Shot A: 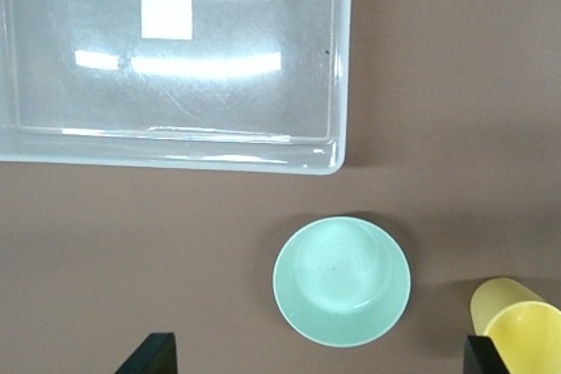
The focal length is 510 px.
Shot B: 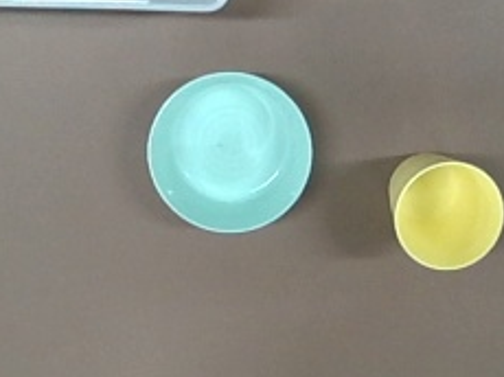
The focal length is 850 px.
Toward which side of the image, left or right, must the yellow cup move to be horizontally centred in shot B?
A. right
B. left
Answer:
B.
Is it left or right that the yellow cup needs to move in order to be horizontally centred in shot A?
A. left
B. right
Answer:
A.
